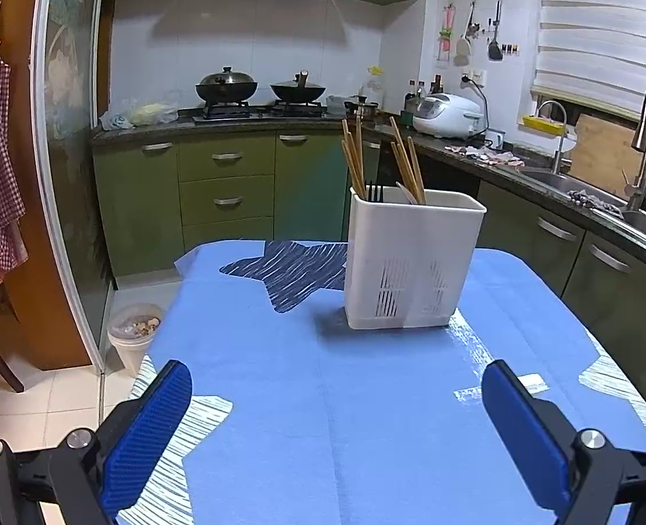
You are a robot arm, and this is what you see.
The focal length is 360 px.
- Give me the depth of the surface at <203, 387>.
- The surface at <203, 387> is at a depth of 12.4 inches.
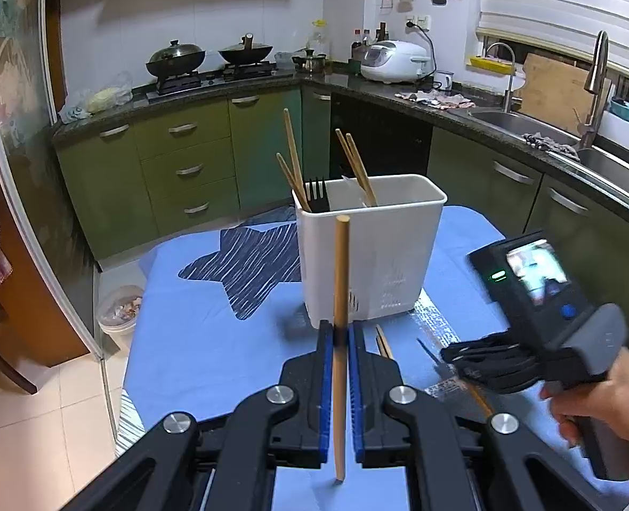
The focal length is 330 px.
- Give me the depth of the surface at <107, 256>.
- The surface at <107, 256> is at a depth of 59.6 inches.
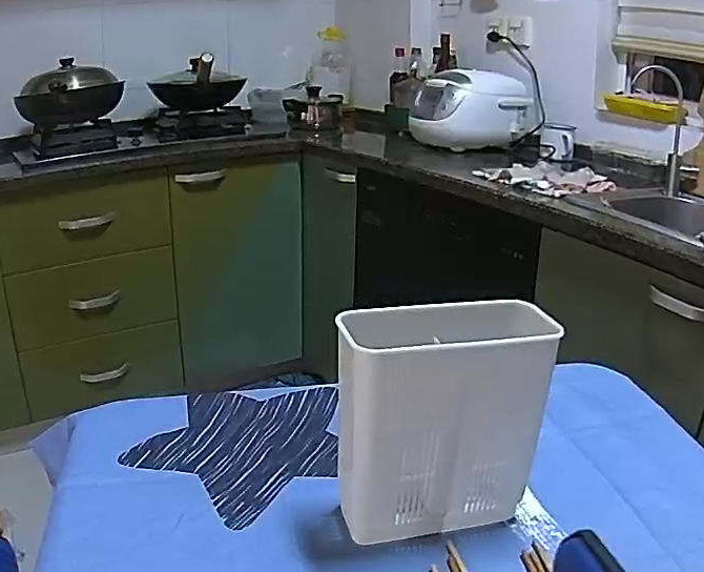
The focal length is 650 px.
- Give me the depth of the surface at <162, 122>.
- The surface at <162, 122> is at a depth of 75.9 inches.
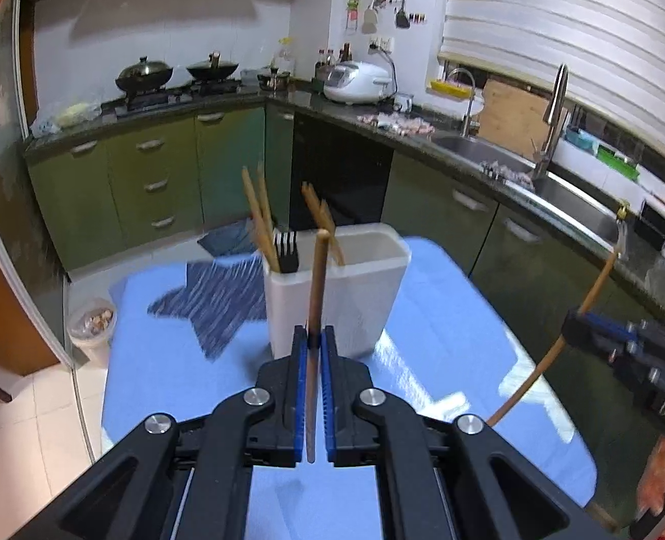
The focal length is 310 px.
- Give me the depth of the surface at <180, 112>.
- The surface at <180, 112> is at a depth of 47.6 inches.
